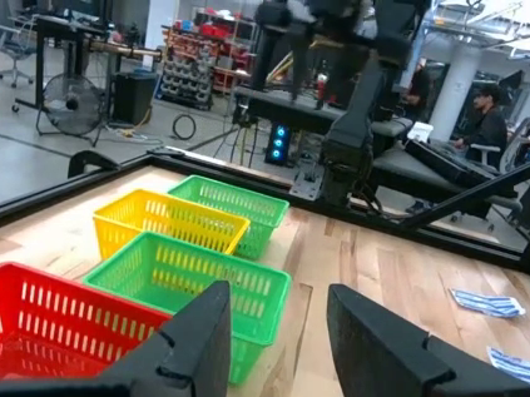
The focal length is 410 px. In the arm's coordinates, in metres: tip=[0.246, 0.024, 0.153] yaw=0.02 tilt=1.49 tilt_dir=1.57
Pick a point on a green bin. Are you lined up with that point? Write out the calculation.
Green bin: pixel (161, 269)
Where the gripper would land if lowered straight down: below the image
Offset right in the image ≈ -0.067 m
Offset up in the image ≈ 0.276 m
Image right, in the arm's axes = (cos(yaw), sin(yaw)) = (cos(0.02), sin(0.02)) = (1.000, 0.020)
Image up, in the arm's axes = (-sin(yaw), cos(yaw)) = (-0.020, 1.000)
Move = offset right × image right + offset up × image up = -0.067 × (1.000, 0.020) + 0.276 × (-0.020, 1.000) = (-0.073, 0.275) m
Goal = tip + move = (0.246, 0.024) + (-0.073, 0.275) = (0.173, 0.299) m
Length of the move = √((-0.073)² + 0.275²) = 0.285 m
Lined up (within 0.02 m)? 0.285 ≥ 0.02, so no
